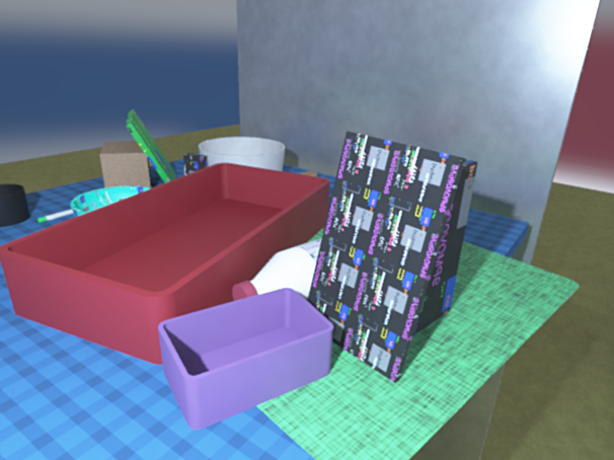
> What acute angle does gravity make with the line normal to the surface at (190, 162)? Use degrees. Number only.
90
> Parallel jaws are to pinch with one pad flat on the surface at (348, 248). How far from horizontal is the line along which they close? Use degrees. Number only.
14
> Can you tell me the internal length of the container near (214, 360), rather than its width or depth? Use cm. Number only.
12.4
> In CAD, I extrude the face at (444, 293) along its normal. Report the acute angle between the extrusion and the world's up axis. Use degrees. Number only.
90
